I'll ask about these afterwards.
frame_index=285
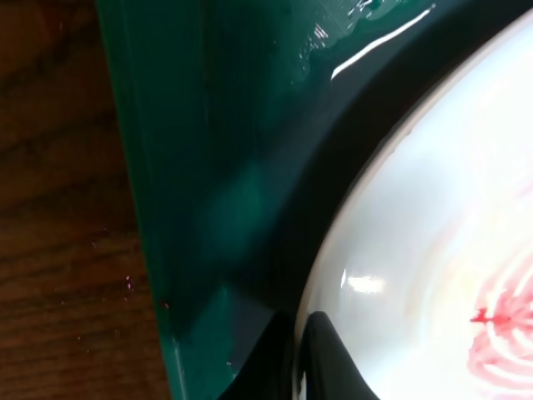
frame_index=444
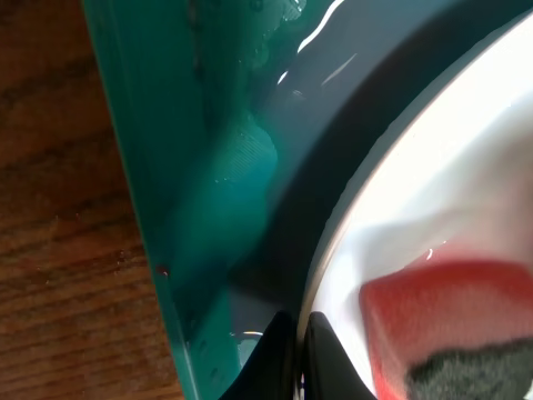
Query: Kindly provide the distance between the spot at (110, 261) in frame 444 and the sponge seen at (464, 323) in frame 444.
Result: 92 mm
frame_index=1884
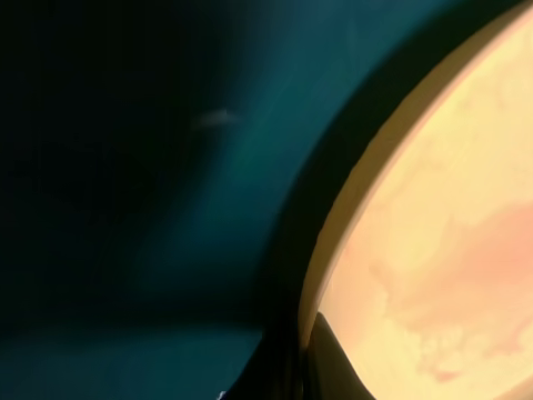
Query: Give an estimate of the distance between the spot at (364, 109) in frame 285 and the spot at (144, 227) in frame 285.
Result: 59 mm
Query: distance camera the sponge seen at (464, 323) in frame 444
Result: 89 mm
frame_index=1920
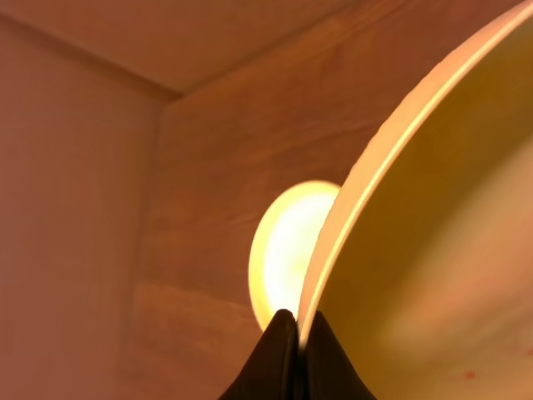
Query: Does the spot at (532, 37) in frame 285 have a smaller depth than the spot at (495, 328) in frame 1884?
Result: yep
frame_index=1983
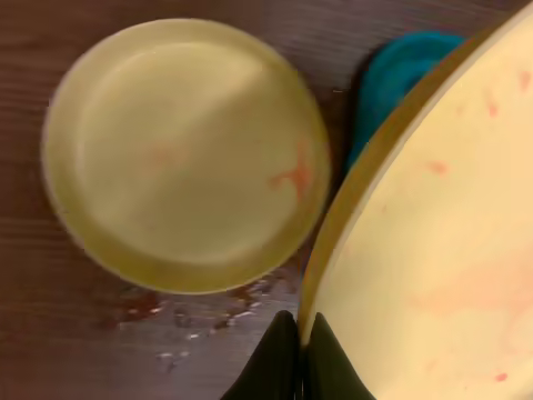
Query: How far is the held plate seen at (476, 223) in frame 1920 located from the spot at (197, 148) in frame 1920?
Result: 599 mm
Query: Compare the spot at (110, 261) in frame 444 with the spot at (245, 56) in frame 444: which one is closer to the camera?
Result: the spot at (245, 56) in frame 444
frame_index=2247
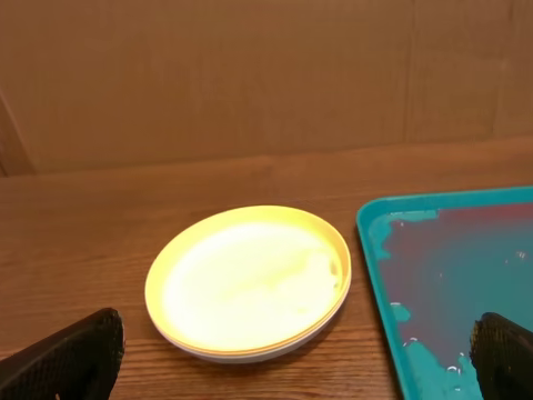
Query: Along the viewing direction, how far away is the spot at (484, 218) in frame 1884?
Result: 99 mm
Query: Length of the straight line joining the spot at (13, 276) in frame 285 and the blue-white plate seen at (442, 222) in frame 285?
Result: 113 mm
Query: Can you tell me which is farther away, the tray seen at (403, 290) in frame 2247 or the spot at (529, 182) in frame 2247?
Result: the spot at (529, 182) in frame 2247
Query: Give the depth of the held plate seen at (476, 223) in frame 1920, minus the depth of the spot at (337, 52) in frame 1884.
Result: 34 mm
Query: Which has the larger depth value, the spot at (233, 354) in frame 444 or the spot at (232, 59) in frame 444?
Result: the spot at (233, 354) in frame 444
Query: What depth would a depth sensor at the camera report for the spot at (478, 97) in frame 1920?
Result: 83 mm
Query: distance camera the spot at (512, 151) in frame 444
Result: 88 mm
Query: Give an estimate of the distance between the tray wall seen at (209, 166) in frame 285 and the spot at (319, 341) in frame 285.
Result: 45 mm
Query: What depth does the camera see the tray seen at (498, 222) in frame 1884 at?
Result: 102 mm
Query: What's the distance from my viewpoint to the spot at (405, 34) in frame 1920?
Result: 366 mm
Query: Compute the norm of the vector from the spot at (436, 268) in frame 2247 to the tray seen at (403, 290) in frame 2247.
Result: 46 mm
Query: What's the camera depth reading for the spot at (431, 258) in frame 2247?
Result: 339 mm
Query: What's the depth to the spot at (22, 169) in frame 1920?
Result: 649 mm
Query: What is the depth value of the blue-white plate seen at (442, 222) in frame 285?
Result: 91 mm
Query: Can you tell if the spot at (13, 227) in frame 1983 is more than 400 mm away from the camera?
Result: nope
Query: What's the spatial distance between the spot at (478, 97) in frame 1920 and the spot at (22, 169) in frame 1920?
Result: 732 mm
